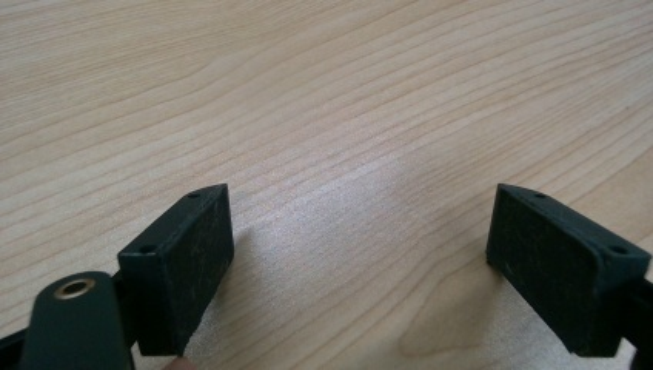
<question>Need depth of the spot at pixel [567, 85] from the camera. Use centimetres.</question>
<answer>It's 14.7 centimetres away.</answer>
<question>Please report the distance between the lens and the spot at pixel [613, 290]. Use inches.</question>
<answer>The spot at pixel [613, 290] sits about 2.5 inches away.</answer>
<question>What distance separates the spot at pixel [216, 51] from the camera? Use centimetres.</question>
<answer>16.0 centimetres.</answer>
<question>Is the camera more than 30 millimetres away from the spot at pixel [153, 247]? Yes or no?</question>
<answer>Yes.</answer>
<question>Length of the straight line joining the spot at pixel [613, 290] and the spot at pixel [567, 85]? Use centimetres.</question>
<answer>Roughly 11.8 centimetres in a straight line.</answer>
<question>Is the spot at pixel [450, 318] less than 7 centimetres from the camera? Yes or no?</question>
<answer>No.</answer>
